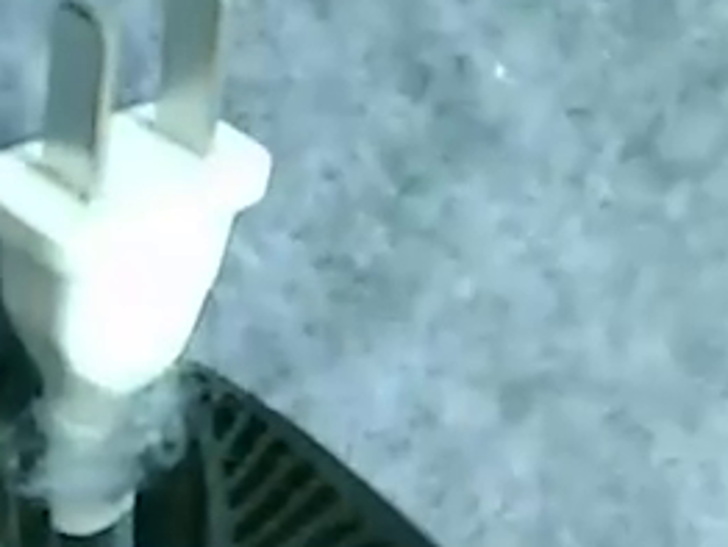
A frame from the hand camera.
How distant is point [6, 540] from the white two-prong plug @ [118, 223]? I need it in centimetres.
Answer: 3.3cm
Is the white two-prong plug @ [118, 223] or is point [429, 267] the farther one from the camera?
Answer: point [429, 267]
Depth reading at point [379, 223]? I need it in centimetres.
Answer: 11.3cm
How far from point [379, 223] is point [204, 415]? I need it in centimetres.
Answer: 2.3cm
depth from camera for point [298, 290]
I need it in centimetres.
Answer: 11.4cm
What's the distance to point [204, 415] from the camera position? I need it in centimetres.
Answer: 11.0cm
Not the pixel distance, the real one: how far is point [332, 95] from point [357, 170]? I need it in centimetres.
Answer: 0.7cm
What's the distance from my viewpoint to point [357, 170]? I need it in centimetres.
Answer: 11.0cm
